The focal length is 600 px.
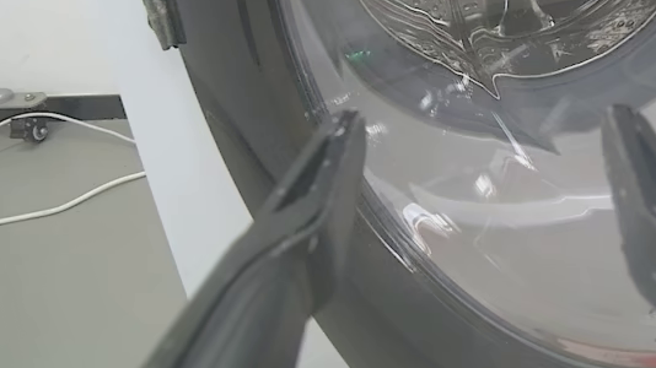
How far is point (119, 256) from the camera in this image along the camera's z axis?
95.8 cm

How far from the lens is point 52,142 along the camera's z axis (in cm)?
124.1

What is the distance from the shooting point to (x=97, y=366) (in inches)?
31.71

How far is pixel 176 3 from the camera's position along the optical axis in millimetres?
403

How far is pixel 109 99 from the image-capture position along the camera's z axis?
1.242 meters

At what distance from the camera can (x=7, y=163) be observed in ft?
3.969

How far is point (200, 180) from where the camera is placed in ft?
1.739

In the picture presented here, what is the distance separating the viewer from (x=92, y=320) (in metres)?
0.868
